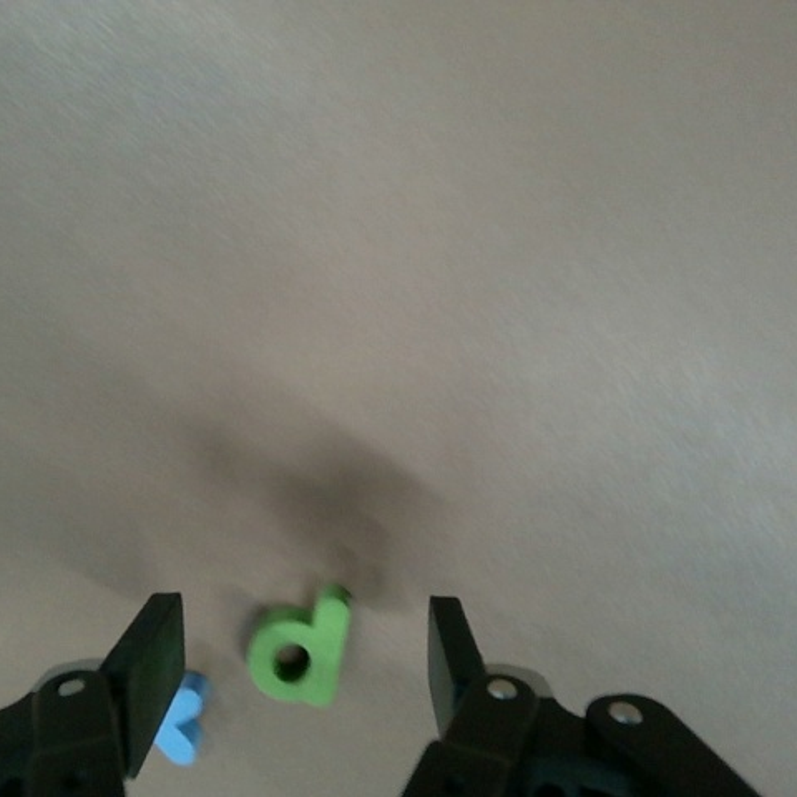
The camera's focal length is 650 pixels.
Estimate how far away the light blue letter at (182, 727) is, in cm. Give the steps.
Actual size ≈ 2.5 cm
Opposite edges: (171, 761), (200, 674)
Size in pixels = sqrt((200 - 171)^2 + (761 - 674)^2) = 92 px
Distance = focal length * actual size / size in pixels = 650 * 2.5 / 92 = 17.7 cm
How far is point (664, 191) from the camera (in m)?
0.152
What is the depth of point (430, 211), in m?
0.154
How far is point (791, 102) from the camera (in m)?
0.147
